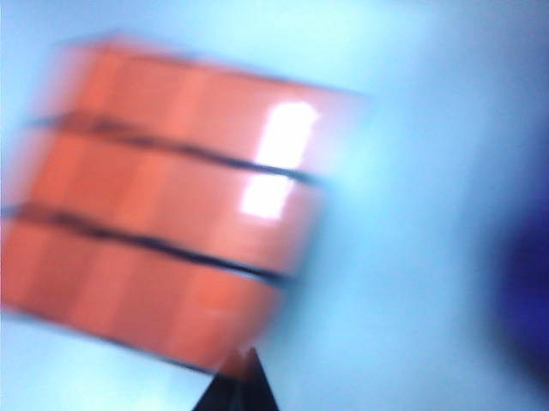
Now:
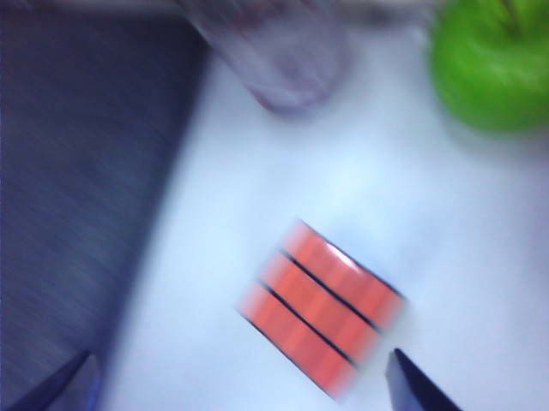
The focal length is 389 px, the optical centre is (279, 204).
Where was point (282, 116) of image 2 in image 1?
out of view
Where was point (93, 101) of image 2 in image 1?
out of view
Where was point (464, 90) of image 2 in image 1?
out of view
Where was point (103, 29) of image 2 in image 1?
out of view
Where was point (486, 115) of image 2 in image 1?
out of view
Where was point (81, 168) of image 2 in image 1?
out of view
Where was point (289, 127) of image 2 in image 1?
out of view
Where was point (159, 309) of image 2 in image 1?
out of view
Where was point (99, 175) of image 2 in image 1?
out of view
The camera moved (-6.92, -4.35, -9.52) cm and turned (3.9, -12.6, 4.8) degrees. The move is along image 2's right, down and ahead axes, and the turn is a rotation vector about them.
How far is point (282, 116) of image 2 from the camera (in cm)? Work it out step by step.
In image 1: out of view, so can't triangulate
Estimated depth: about 28.8 cm
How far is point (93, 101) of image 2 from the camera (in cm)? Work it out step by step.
In image 1: out of view, so can't triangulate
Estimated depth: about 32.2 cm
